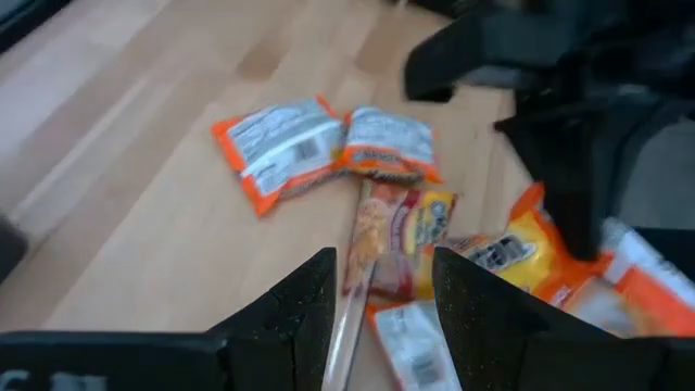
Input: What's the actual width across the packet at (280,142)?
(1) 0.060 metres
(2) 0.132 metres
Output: 2
